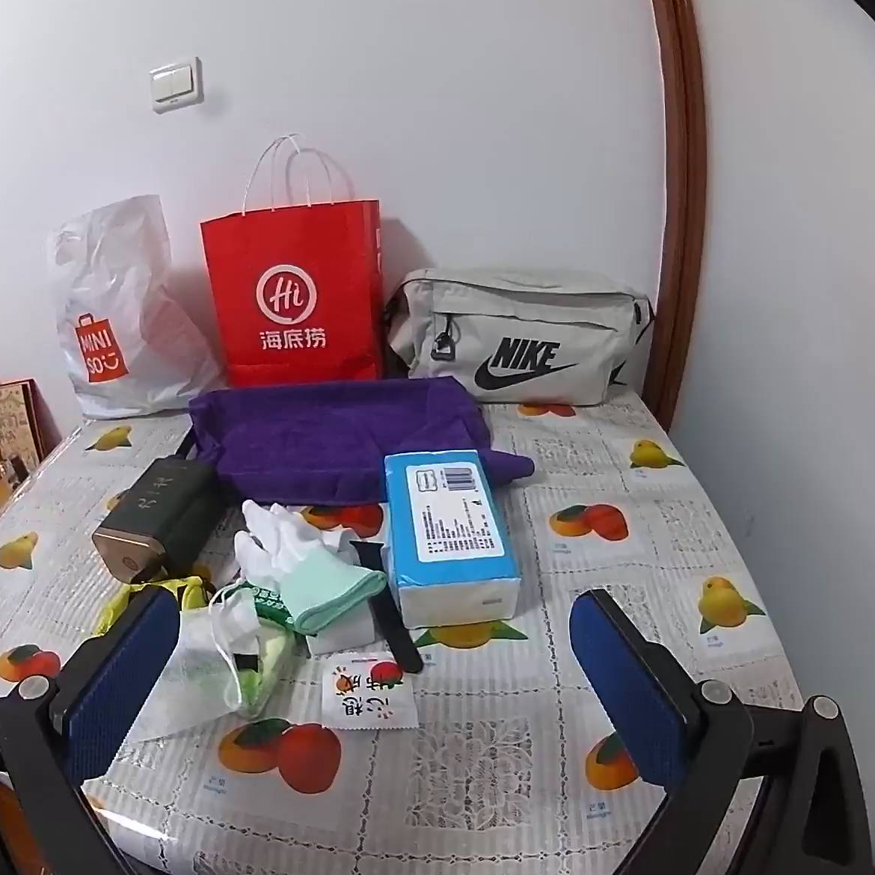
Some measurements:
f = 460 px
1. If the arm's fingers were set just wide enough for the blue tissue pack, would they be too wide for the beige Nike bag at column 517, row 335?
No
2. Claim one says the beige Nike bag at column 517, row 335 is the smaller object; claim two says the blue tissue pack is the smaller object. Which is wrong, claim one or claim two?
Claim one
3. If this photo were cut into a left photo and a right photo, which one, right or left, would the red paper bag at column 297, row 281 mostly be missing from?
Right
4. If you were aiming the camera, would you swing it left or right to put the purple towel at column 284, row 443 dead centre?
Left
